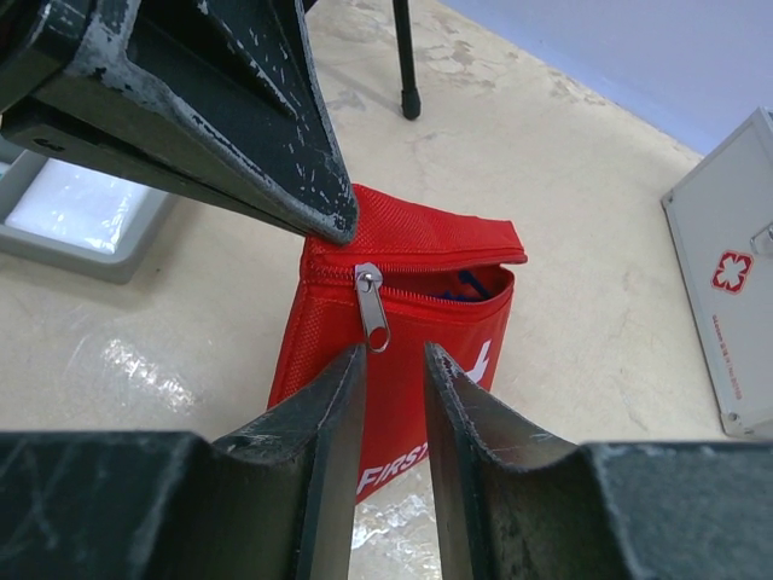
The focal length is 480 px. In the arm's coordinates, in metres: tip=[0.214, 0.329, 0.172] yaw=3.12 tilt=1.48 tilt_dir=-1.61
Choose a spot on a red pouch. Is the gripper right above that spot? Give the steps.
Red pouch: pixel (419, 268)
Where the gripper would land: (388, 361)
Offset right in the image ≈ 0.006 m
Offset up in the image ≈ 0.027 m
Image right, in the arm's axes = (cos(yaw), sin(yaw)) = (cos(3.12), sin(3.12)) = (-1.000, 0.022)
Image up, in the arm's axes = (-sin(yaw), cos(yaw)) = (-0.022, -1.000)
Move = offset right * image right + offset up * image up = 0.006 * (-1.000, 0.022) + 0.027 * (-0.022, -1.000) = (-0.007, -0.027) m
New position = tip + move = (0.214, 0.329) + (-0.007, -0.027) = (0.207, 0.302) m
Distance to move = sqrt((-0.007)^2 + (-0.027)^2) = 0.028 m
Lined up (within 0.02 m)? 0.028 >= 0.02, so no
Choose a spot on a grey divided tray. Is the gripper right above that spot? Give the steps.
Grey divided tray: pixel (116, 268)
Where the gripper would land: (388, 361)
Offset right in the image ≈ -0.144 m
Offset up in the image ≈ 0.105 m
Image right, in the arm's axes = (cos(yaw), sin(yaw)) = (cos(3.12), sin(3.12)) = (-1.000, 0.022)
Image up, in the arm's axes = (-sin(yaw), cos(yaw)) = (-0.022, -1.000)
Move = offset right * image right + offset up * image up = -0.144 * (-1.000, 0.022) + 0.105 * (-0.022, -1.000) = (0.142, -0.108) m
New position = tip + move = (0.214, 0.329) + (0.142, -0.108) = (0.356, 0.221) m
Distance to move = sqrt(0.142^2 + (-0.108)^2) = 0.178 m
Lined up (within 0.02 m)? 0.178 >= 0.02, so no
